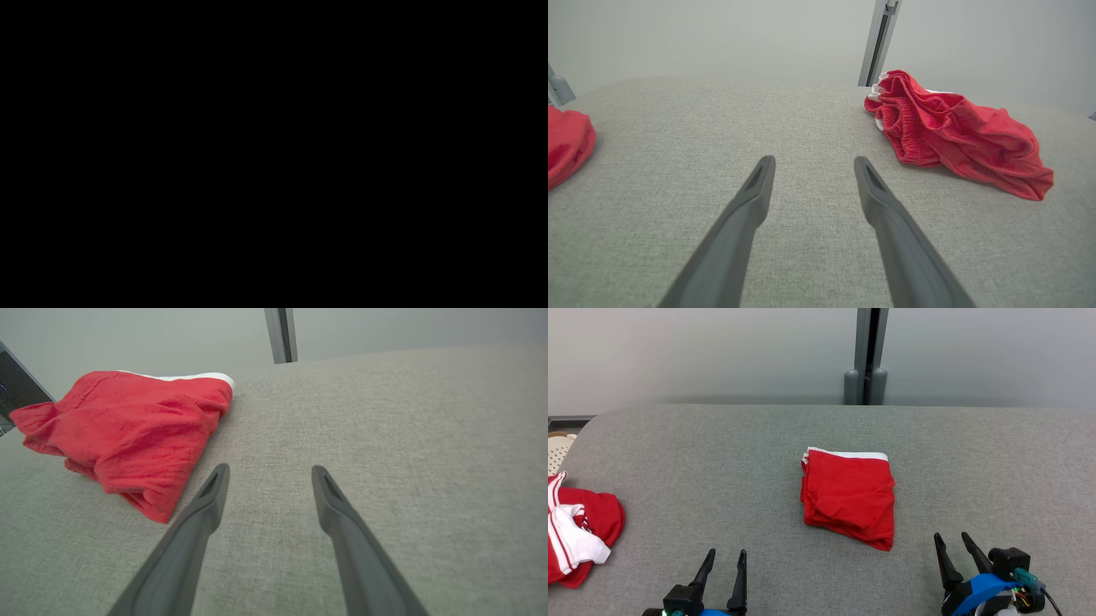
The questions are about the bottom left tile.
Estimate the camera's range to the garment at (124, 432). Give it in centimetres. About 15.3 centimetres.
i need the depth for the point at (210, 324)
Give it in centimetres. That's 57.3 centimetres.
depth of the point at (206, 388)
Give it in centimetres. It's about 21.1 centimetres away.
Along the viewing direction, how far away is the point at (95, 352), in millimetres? 677 millimetres.
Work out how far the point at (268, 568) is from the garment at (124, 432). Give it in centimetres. The distance is about 14.0 centimetres.
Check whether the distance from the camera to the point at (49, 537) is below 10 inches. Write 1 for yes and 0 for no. 1
